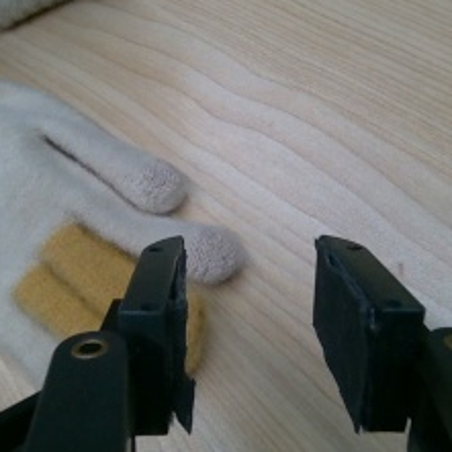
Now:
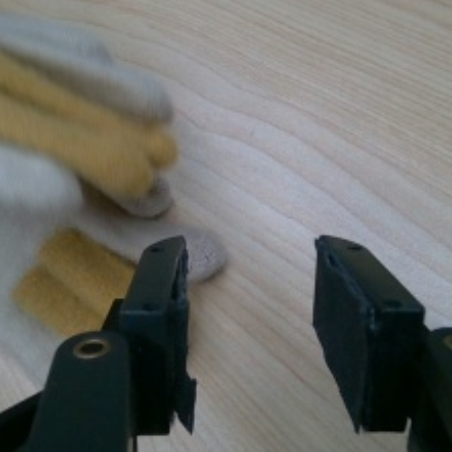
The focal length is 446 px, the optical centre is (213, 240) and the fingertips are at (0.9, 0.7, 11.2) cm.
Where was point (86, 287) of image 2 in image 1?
[94, 287]
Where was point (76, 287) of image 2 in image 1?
[83, 287]
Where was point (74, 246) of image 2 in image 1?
[81, 243]
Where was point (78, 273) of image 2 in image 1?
[85, 272]
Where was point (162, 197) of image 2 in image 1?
[175, 192]
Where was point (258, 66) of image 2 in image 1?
[279, 53]
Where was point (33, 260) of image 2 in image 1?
[37, 258]
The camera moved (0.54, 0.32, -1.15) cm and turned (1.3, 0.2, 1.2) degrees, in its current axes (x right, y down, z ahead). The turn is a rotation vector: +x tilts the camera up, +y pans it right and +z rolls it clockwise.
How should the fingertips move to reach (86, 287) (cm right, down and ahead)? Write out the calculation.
Match in image 1: (94, 287)
Lens distortion: small
Without the rotation = (94, 287) rotated by (-1.3, -0.2, -1.2) degrees = (93, 300)
Disparity in y = 300 - 287 = 13 px
Pixels from centre = 300 - 240 = 60 px
Depth = (focal length * move down - pixels from centre * move ahead) / disparity = (446 * 0.32 - 60 * (-1.15)) / 13 = (142.72 - (-69)) / 13 = 211.72 / 13 = 16.3 cm
Right of the camera = (x - centre x) * depth / focal length = (86 - 213) * 16.3 / 446 = -4.6 cm
Down from the camera = (y - centre y) * depth / focal length = (287 - 240) * 16.3 / 446 = 1.7 cm
Offset = (right, down, depth) - fingertips = (-4.6, 1.7, 16.3) - (0.9, 0.7, 11.2) = (-5.5, 1.0, 5.1) cm
Between the fingers? no
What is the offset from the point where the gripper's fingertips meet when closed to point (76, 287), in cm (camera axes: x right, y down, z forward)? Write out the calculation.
Match in image 1: (83, 287)
Lens distortion: small
Without the rotation = (83, 287) rotated by (-1.3, -0.2, -1.2) degrees = (82, 300)
Disparity in y = 300 - 287 = 13 px
Pixels from centre = 300 - 240 = 60 px
Depth = (focal length * move down - pixels from centre * move ahead) / disparity = (446 * 0.32 - 60 * (-1.15)) / 13 = (142.72 - (-69)) / 13 = 211.72 / 13 = 16.3 cm
Right of the camera = (x - centre x) * depth / focal length = (76 - 213) * 16.3 / 446 = -5.0 cm
Down from the camera = (y - centre y) * depth / focal length = (287 - 240) * 16.3 / 446 = 1.7 cm
Offset = (right, down, depth) - fingertips = (-5.0, 1.7, 16.3) - (0.9, 0.7, 11.2) = (-5.9, 1.0, 5.1) cm
Between the fingers? no
